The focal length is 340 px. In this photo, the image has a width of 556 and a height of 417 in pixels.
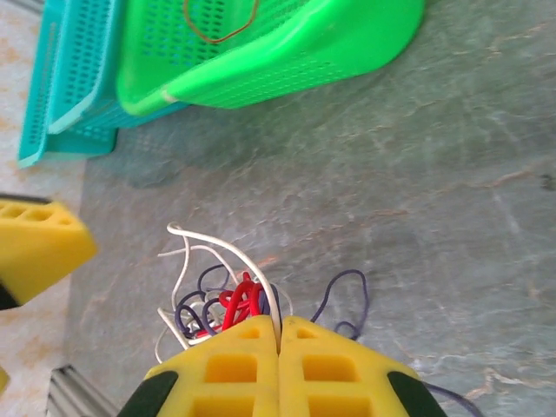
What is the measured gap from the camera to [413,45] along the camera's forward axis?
203 millimetres

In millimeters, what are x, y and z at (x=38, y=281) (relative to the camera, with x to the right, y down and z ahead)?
(-125, 39, 172)

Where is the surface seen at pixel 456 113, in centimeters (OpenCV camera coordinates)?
(9.4, -4.9, 18.1)

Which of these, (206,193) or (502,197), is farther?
(206,193)

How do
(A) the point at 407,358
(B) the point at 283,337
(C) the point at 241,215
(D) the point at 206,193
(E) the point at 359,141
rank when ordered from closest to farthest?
(B) the point at 283,337 → (A) the point at 407,358 → (E) the point at 359,141 → (C) the point at 241,215 → (D) the point at 206,193

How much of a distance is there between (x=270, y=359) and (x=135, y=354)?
415 mm

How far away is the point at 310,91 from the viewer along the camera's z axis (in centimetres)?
26.1

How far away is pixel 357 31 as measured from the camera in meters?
0.165

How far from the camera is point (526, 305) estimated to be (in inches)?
5.84

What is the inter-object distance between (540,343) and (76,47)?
59.2 cm

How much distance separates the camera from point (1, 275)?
0.169 metres

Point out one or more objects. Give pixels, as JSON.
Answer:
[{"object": "cables", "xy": [236, 302]}]

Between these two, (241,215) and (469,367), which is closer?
(469,367)

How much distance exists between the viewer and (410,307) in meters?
0.184

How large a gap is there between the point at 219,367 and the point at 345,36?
0.156 metres

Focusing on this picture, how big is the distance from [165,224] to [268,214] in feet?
0.584

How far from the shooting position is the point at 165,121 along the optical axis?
0.439 meters

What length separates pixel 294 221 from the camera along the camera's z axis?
0.254 metres
